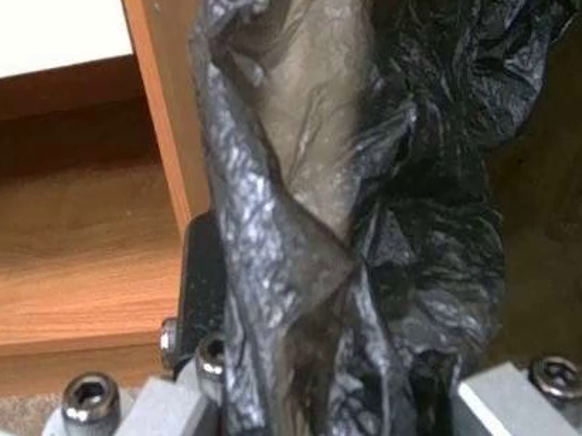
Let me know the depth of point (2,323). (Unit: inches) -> 23.3 in.
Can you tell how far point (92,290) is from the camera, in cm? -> 60.1 cm.
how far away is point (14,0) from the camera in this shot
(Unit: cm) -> 41.5 cm.
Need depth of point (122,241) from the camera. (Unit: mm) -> 634 mm.
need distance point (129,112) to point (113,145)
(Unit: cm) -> 4.7 cm.
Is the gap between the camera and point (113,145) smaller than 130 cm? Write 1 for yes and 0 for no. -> 1
